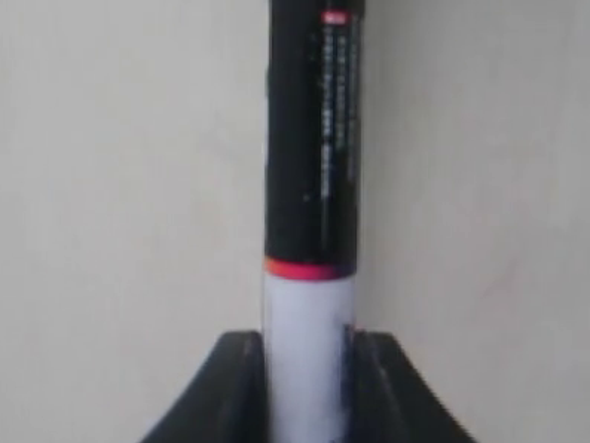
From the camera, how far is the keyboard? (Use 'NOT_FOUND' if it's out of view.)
NOT_FOUND
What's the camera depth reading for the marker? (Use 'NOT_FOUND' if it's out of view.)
9.6 centimetres.
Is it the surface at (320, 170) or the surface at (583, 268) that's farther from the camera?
The surface at (583, 268).
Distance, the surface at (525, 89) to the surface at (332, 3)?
4.2 centimetres.
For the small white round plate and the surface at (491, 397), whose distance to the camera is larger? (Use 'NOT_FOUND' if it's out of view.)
NOT_FOUND
